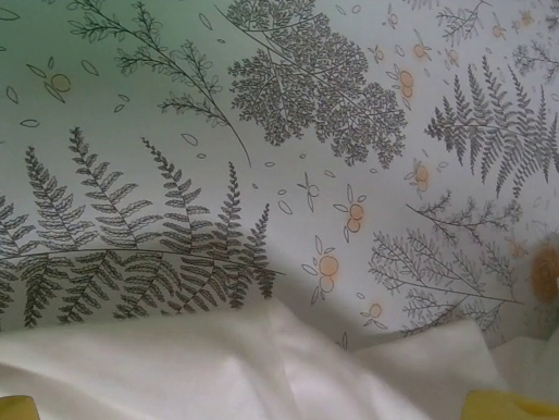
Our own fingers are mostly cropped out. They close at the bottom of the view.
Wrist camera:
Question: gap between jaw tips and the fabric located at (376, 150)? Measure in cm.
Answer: around 20 cm

